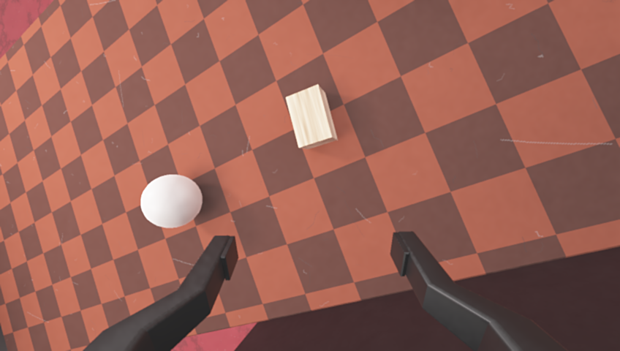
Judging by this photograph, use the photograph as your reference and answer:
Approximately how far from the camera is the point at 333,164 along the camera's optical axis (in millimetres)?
224

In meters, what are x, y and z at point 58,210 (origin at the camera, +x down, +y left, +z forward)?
(0.054, 0.394, 0.365)

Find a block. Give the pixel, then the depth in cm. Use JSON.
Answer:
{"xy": [311, 118], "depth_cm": 20.3}

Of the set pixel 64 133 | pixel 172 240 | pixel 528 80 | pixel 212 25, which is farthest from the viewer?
pixel 64 133

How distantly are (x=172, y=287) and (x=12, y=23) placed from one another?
97.53 inches

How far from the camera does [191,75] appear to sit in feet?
0.893

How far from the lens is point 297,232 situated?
23.9 cm

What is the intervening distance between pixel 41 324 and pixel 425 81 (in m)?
0.672

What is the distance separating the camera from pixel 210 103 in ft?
0.872

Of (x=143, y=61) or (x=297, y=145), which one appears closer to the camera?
(x=297, y=145)

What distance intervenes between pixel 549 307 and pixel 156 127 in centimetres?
87.4

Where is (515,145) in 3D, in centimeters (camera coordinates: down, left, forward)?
(-2.3, -15.7, 17.9)

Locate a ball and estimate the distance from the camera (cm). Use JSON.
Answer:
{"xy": [171, 201], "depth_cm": 22.7}

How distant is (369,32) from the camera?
0.208 meters

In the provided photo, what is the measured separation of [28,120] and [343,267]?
0.545 metres

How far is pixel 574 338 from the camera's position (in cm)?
45.5

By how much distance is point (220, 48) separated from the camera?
258 mm

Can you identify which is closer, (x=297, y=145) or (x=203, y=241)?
(x=297, y=145)

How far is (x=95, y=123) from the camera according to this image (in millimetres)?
329
